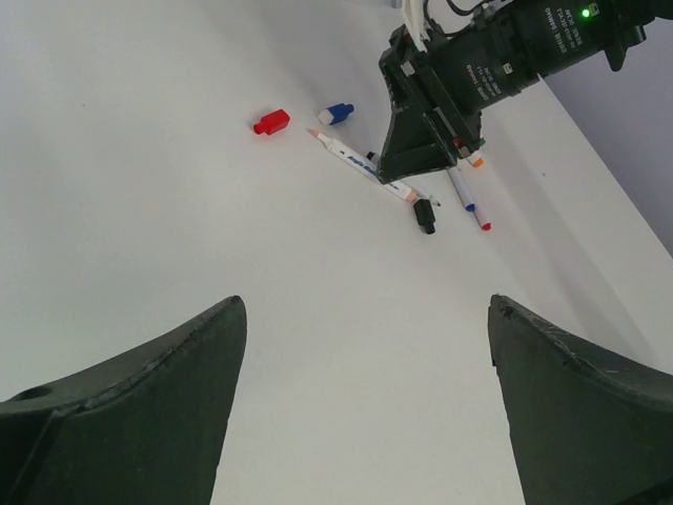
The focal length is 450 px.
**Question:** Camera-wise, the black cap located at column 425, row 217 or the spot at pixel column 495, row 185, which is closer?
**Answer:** The black cap located at column 425, row 217

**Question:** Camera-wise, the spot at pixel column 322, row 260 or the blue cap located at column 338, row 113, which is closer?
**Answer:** The spot at pixel column 322, row 260

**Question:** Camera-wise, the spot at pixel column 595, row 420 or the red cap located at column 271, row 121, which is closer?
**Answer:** The spot at pixel column 595, row 420

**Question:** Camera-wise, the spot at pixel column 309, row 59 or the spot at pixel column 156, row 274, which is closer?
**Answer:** The spot at pixel column 156, row 274

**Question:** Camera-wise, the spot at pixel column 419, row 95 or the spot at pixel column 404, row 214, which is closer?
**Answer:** The spot at pixel column 419, row 95

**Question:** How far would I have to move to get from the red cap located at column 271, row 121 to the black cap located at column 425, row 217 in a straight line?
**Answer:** 0.159m

